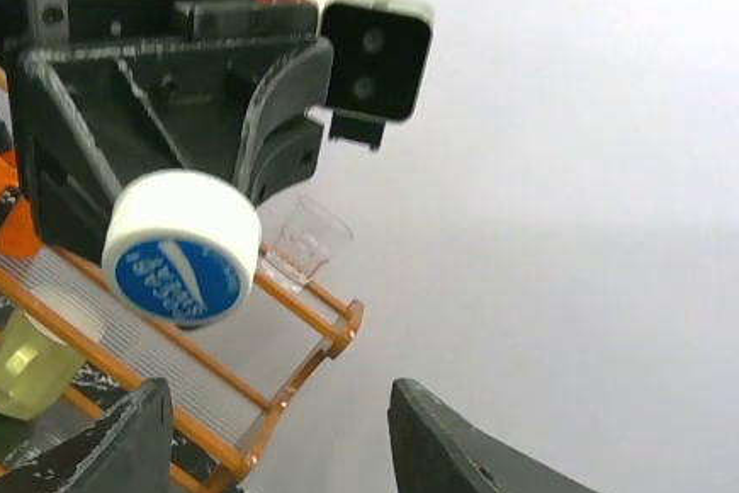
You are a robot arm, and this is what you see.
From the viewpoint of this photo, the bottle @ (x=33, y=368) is 611 mm away.
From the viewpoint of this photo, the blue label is 126 mm away.
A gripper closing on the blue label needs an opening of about 24 mm.
